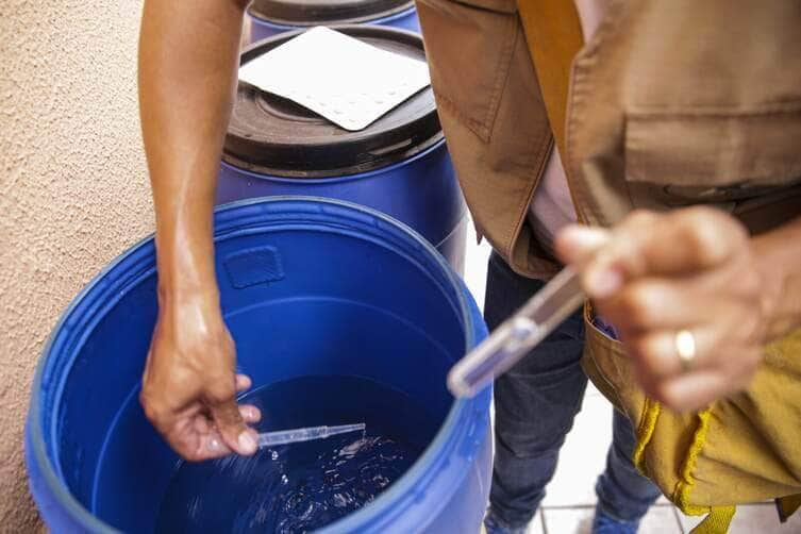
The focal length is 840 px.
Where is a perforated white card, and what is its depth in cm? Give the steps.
Position in the image: (337, 76)
Opposite edges: (242, 67), (424, 86)
Size in the image = sqrt((424 - 242)^2 + (86 - 67)^2) = 183 px
Actual size: about 45.2 cm
Distance = focal length * actual size / size in the image = 840 * 45.2 / 183 = 207.5 cm
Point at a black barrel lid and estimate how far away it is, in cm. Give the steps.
Position in the image: (321, 138)
Opposite edges: (226, 140), (434, 104)
Size in the image = sqrt((434 - 226)^2 + (140 - 104)^2) = 211 px
Actual size: about 47.9 cm
Distance = focal length * actual size / size in the image = 840 * 47.9 / 211 = 190.7 cm
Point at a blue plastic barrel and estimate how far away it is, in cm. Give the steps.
Position in the image: (349, 157)
Opposite edges: (232, 119), (460, 189)
Size in the image = sqrt((460 - 232)^2 + (189 - 119)^2) = 239 px
Actual size: about 54.5 cm
Distance = focal length * actual size / size in the image = 840 * 54.5 / 239 = 191.5 cm
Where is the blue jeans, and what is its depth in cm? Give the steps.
Position in the image: (548, 417)
Opposite edges: (495, 255), (614, 517)
Size in the image = sqrt((614 - 495)^2 + (517 - 255)^2) = 288 px
Actual size: about 66.6 cm
Distance = focal length * actual size / size in the image = 840 * 66.6 / 288 = 194.2 cm
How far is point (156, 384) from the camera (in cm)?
140.0
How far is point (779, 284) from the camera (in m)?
1.08
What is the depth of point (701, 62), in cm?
117.1
